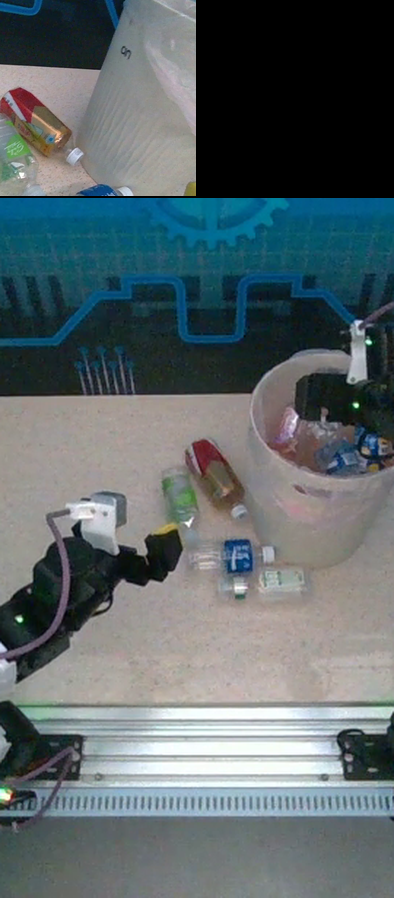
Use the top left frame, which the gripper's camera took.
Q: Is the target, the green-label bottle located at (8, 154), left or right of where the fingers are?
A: left
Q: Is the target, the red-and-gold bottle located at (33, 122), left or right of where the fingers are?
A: left
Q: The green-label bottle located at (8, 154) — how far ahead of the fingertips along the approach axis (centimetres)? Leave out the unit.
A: 19
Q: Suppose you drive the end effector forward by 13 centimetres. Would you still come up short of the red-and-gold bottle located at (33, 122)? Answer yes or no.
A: yes
